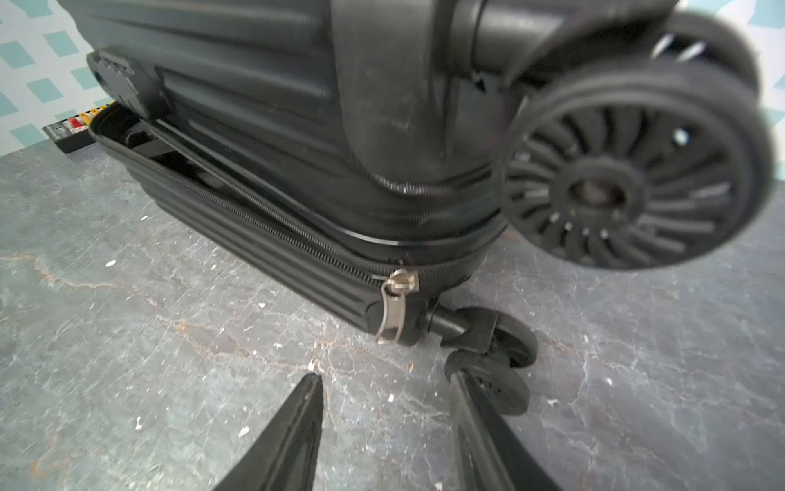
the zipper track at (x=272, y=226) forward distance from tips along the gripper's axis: 9 centimeters
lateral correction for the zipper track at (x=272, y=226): left
